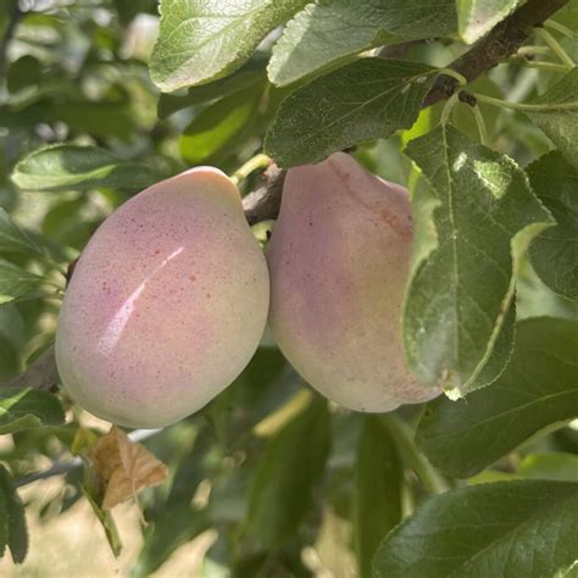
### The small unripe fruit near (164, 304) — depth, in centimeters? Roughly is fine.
32 cm

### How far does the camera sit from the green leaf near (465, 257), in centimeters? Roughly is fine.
29 cm

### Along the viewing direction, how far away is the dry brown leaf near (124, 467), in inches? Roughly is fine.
14 in

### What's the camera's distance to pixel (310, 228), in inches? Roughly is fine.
13 in

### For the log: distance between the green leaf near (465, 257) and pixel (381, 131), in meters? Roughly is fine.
0.05 m

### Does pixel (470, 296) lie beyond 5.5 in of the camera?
yes

